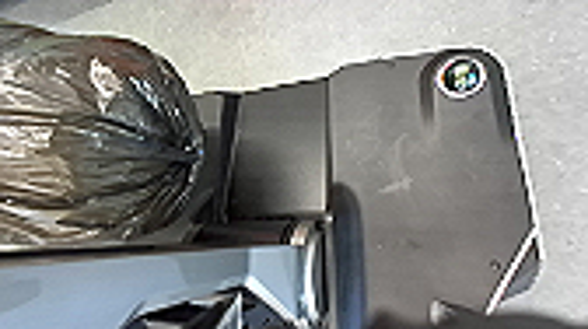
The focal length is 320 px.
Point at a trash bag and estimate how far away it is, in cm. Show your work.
Location: (99, 131)
Opposite edges: (101, 36), (101, 236)
Span in pixels = 236 − 36 = 200 px
True span ≈ 19.5 cm
Distance from the camera = focal length × true span / span in pixels = 320 × 19.5 / 200 = 31.2 cm
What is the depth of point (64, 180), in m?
0.275
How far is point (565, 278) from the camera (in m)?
0.545
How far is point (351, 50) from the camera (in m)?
0.750
